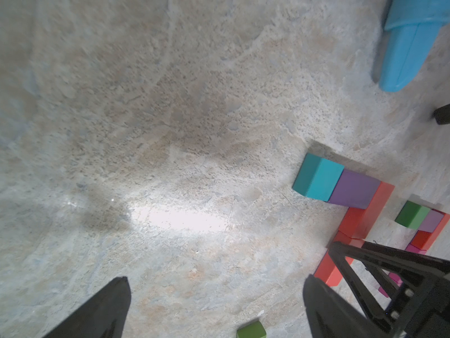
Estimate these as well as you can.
To bring the tool in line with the blue microphone @ (410, 43), nudge it right.
Aiming the end effector at the blue microphone @ (410, 43) requires, in the camera image, a move up.
Depth-wise, along the approach, the blue microphone @ (410, 43) lies in front of the fingers by 3 inches.
